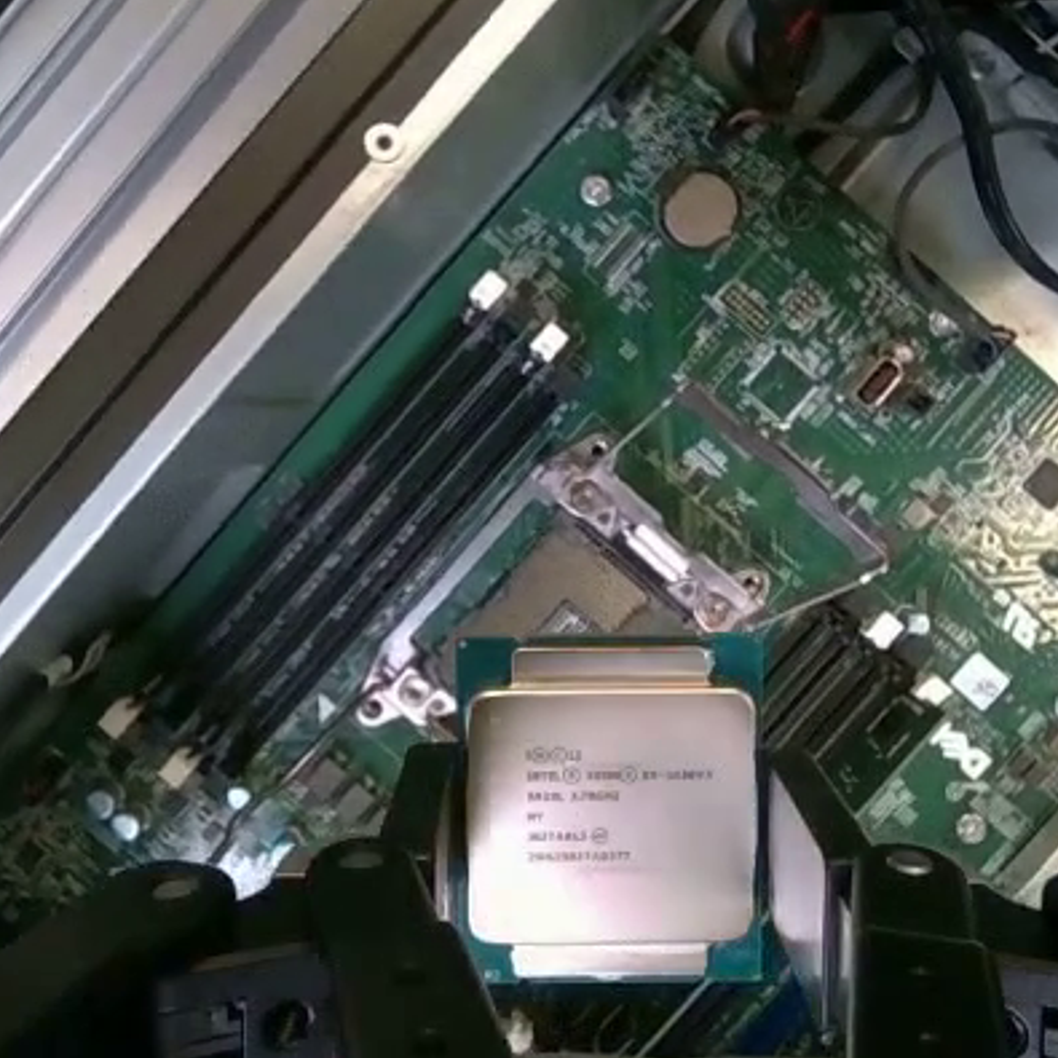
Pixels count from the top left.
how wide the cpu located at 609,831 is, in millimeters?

about 37 millimeters

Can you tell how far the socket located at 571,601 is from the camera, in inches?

about 11.2 inches

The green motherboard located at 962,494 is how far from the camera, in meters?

about 0.291 meters

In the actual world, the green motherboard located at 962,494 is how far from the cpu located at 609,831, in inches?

about 7.6 inches

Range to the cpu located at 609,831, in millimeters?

about 135 millimeters

